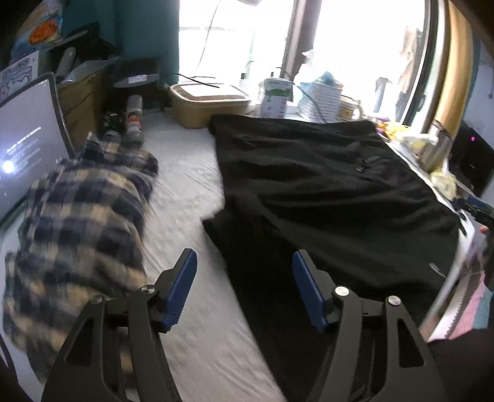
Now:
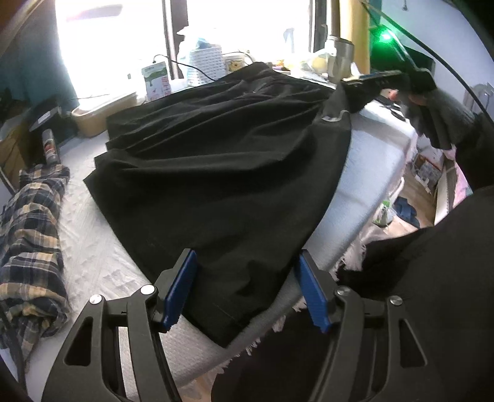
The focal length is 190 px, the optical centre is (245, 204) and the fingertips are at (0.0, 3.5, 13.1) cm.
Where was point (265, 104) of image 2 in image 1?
[389, 199]
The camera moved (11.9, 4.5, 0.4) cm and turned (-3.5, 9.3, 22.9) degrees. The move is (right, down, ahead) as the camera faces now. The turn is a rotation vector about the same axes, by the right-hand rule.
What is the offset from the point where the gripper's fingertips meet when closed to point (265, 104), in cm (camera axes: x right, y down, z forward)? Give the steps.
Match in image 1: (389, 199)
Lens distortion: too large to triangulate
Depth by eye ≈ 23.7 cm
Right of the camera ≈ 2.8 cm
Down from the camera ≈ -13.9 cm
Offset = (right, down, depth) - fingertips = (2.8, -13.9, 23.7) - (0.0, 3.5, 13.1) = (2.8, -17.4, 10.6) cm
Between the fingers? no
